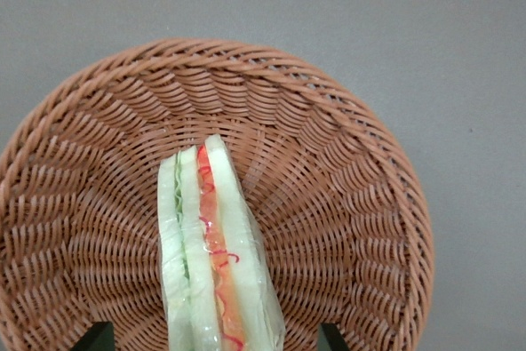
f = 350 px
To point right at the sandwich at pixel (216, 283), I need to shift 2 mm to the left and 18 mm up.
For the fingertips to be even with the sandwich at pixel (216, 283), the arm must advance 11 mm.
